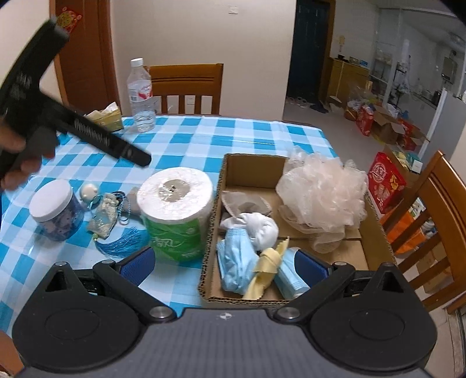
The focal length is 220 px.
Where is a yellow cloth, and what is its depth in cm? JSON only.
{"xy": [264, 272], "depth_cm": 23.7}
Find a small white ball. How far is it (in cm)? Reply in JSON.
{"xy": [89, 190], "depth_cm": 34.5}
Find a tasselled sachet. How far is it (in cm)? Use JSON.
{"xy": [105, 215], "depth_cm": 32.6}
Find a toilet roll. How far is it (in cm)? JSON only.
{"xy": [174, 203], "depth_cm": 25.0}
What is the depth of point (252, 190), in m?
0.398
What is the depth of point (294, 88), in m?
3.314
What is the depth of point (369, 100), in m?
2.666
